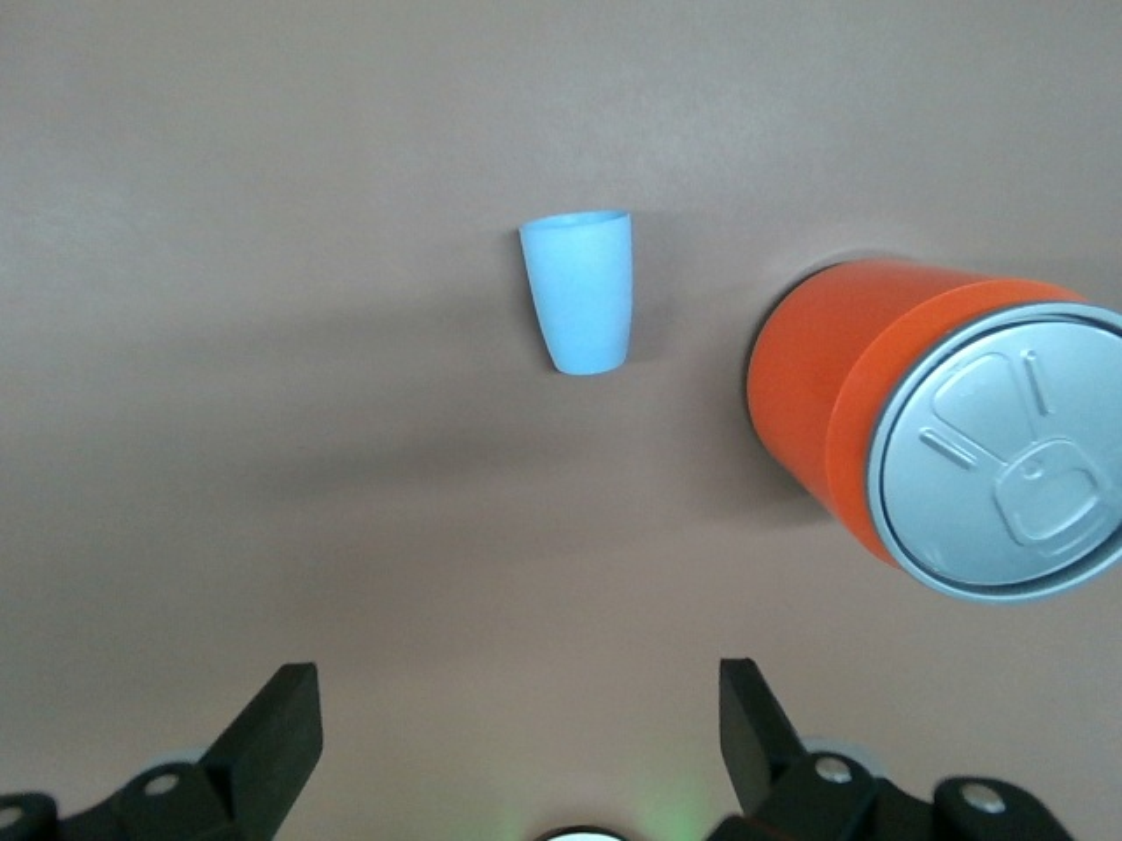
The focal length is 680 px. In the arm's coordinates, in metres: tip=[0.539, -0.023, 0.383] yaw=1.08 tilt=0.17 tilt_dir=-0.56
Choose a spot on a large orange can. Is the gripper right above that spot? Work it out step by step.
Large orange can: pixel (940, 402)
Where the gripper would land: (552, 362)
Gap right in the image ≈ 0.199 m
Gap up in the image ≈ 0.019 m (as if seen from straight overhead; perspective puts the point's pixel below the landing spot)
Image right, in the arm's axes = (cos(yaw), sin(yaw)) = (cos(1.08), sin(1.08)) = (0.471, 0.882)
Image up, in the arm's axes = (-sin(yaw), cos(yaw)) = (-0.882, 0.471)
Move = gap right · image right + gap up · image up = 0.199 · (0.471, 0.882) + 0.019 · (-0.882, 0.471) = (0.077, 0.184) m
Target = tip + move = (0.539, -0.023) + (0.077, 0.184) = (0.616, 0.161) m
Distance to move = √(0.077² + 0.184²) = 0.199 m
Lined up (within 0.02 m)? 0.199 ≥ 0.02, so no
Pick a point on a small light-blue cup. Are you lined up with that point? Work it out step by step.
Small light-blue cup: pixel (579, 253)
Where the gripper would land: (552, 362)
Gap right in the image ≈ 0.020 m
Gap up in the image ≈ 0.087 m
Image right, in the arm's axes = (cos(yaw), sin(yaw)) = (cos(1.08), sin(1.08)) = (0.471, 0.882)
Image up, in the arm's axes = (-sin(yaw), cos(yaw)) = (-0.882, 0.471)
Move = gap right · image right + gap up · image up = 0.020 · (0.471, 0.882) + 0.087 · (-0.882, 0.471) = (-0.067, 0.059) m
Target = tip + move = (0.539, -0.023) + (-0.067, 0.059) = (0.472, 0.036) m
Distance to move = √((-0.067)² + 0.059²) = 0.089 m
Lined up (within 0.02 m)? 0.089 ≥ 0.02, so no
